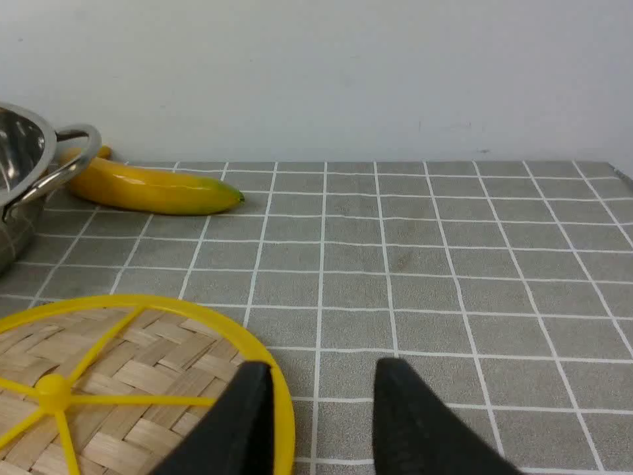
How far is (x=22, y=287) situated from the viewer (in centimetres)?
41.9

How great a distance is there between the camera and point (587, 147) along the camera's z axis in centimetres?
59.6

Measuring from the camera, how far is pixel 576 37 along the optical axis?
535 mm

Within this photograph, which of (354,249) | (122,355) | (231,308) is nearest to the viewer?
(122,355)

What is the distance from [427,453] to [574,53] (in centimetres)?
54.4

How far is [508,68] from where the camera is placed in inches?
21.69

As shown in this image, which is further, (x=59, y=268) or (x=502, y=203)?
(x=502, y=203)

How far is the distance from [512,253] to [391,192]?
12.7 cm

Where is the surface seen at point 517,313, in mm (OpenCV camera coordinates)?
(134, 51, 402)

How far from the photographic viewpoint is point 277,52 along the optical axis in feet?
1.780

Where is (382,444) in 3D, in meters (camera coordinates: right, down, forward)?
(0.012, 0.039, 0.113)

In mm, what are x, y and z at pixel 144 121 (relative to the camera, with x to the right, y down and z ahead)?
(-167, -113, 580)

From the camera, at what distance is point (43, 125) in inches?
18.87

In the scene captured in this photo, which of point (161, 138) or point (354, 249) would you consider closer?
point (354, 249)

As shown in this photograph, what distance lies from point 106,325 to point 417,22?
36.5 cm

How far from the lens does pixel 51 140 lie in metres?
0.455

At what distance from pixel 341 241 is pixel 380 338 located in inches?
4.53

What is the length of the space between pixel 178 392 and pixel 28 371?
0.266 ft

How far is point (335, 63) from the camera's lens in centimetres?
54.8

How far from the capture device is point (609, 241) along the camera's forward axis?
47.7cm

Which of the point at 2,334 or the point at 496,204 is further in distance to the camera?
the point at 496,204

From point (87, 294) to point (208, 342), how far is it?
4.79 inches

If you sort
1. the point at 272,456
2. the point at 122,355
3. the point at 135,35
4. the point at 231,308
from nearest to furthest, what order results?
the point at 272,456 < the point at 122,355 < the point at 231,308 < the point at 135,35
